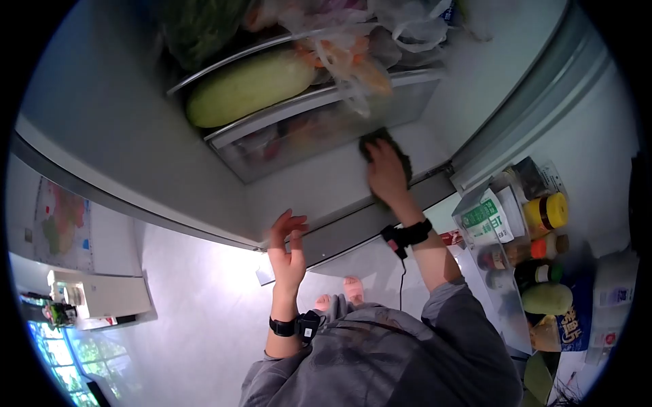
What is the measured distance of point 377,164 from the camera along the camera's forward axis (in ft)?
1.284

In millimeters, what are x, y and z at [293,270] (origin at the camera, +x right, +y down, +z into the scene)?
(-49, 106, 317)

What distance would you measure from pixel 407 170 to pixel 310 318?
1.170ft

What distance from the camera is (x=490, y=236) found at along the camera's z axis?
280 millimetres

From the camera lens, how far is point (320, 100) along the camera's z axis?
0.282 meters

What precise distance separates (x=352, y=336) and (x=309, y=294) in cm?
96.3

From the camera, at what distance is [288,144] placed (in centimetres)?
39.7

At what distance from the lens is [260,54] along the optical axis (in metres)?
0.187

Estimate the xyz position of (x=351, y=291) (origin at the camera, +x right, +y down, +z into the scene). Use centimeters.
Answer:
(16.0, 52.5, 116.7)

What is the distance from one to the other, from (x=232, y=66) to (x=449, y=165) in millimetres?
519

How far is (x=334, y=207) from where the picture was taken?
43.2 centimetres

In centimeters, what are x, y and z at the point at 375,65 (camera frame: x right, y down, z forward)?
(5.6, -15.5, 19.2)

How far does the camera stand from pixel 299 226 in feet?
1.132

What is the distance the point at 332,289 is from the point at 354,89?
121.1 cm

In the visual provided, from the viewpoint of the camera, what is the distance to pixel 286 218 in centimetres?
32.0

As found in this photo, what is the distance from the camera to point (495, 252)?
276 mm

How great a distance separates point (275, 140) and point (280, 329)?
35.1cm
